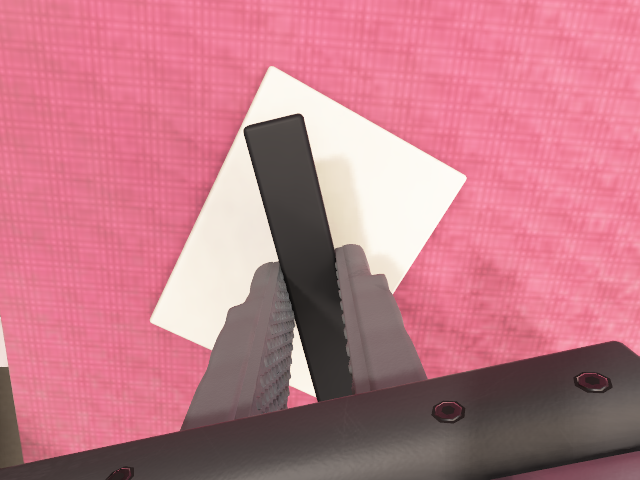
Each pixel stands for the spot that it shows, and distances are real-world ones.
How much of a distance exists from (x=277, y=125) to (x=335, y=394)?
11.3cm

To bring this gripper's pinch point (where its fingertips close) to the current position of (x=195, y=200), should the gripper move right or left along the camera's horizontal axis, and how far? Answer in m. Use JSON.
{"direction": "left", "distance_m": 0.061}

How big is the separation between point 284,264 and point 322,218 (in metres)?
0.02

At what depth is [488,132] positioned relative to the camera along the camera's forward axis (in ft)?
0.71

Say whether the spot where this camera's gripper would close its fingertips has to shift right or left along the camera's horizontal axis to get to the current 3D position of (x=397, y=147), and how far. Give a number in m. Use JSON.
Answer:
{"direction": "right", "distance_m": 0.040}

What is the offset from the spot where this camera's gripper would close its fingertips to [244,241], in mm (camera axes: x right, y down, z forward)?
(-37, -16, 45)

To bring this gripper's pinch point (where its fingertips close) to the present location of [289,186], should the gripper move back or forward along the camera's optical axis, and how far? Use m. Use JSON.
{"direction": "back", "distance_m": 0.022}

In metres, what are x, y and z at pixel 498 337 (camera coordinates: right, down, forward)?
(0.101, 0.055, 0.252)

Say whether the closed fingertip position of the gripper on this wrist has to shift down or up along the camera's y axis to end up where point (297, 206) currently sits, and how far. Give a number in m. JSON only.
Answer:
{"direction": "up", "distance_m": 0.029}

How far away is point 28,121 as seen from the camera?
0.21 m

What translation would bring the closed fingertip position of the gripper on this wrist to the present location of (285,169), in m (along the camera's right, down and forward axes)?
(-0.010, -0.042, -0.024)

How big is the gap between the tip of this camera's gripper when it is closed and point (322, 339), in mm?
24

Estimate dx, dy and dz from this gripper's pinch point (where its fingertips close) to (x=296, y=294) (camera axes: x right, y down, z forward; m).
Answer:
(-0.007, 0.005, -0.009)

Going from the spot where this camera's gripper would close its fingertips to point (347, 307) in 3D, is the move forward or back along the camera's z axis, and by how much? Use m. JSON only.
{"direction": "back", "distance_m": 0.057}

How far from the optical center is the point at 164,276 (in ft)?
0.79

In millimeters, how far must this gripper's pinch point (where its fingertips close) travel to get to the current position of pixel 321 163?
63

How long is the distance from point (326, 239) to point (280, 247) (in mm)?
18

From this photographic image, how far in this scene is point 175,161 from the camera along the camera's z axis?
0.22 meters

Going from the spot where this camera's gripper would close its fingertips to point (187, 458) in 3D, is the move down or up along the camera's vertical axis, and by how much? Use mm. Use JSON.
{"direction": "down", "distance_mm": 17}

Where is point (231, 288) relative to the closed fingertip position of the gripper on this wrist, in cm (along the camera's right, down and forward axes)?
(-4.5, 0.9, 5.3)
